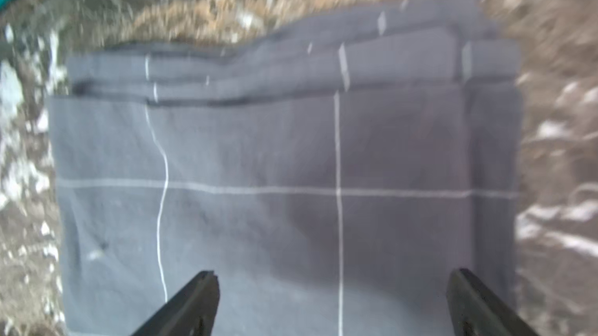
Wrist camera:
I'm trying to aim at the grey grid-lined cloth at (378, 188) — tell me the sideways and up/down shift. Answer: 0.022m to the right, 0.013m up.
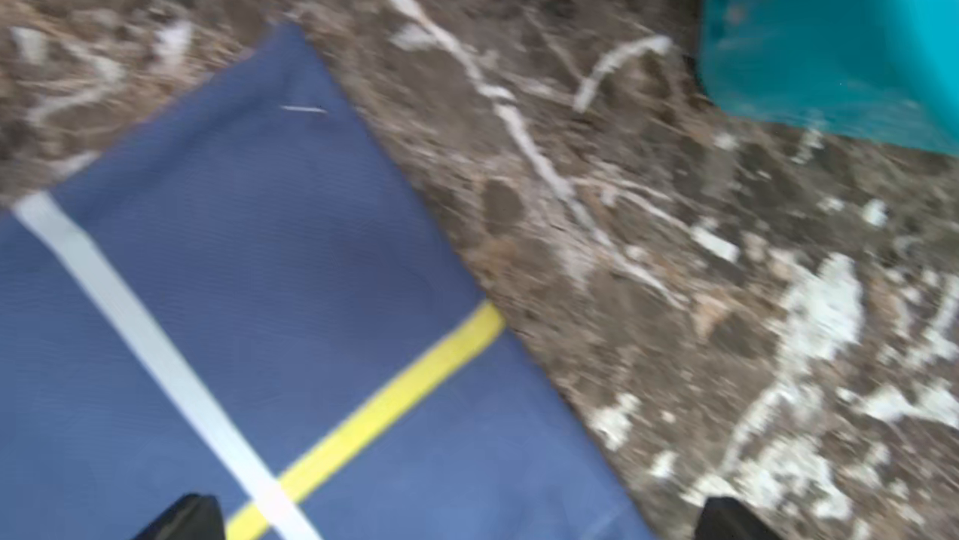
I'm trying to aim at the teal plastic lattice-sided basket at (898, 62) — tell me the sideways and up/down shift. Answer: 0.070m to the right, 0.074m up.
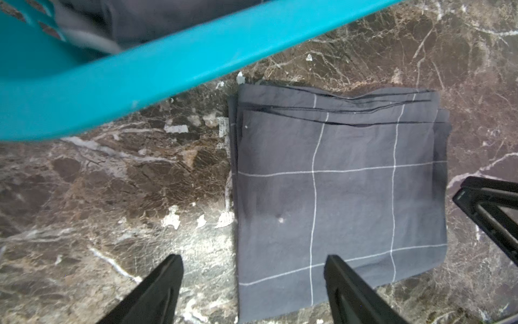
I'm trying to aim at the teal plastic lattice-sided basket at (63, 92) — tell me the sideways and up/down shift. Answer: 0.047m to the left, 0.082m up.
